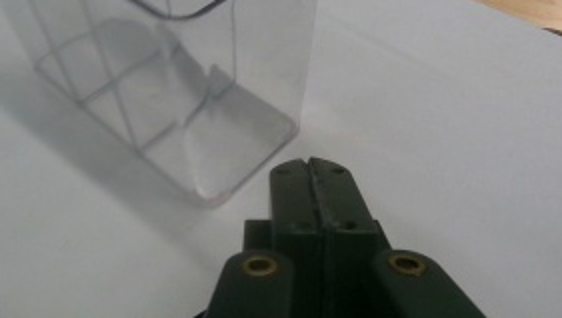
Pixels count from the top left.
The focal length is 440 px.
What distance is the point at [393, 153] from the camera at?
Around 7.3 in
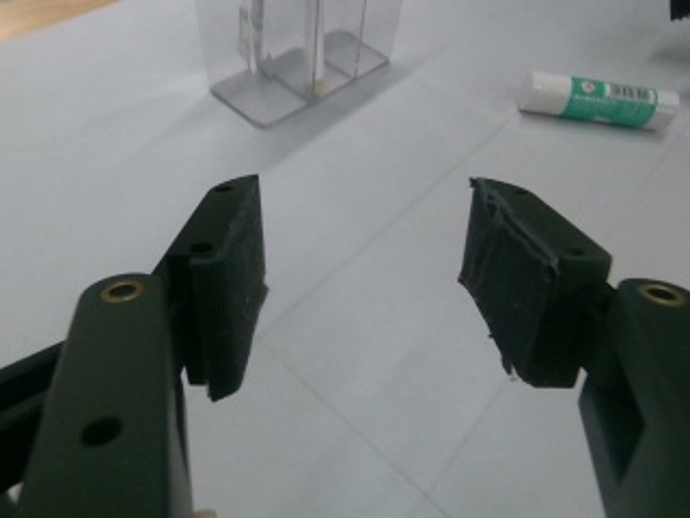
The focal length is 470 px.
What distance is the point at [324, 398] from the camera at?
Around 7.5 in
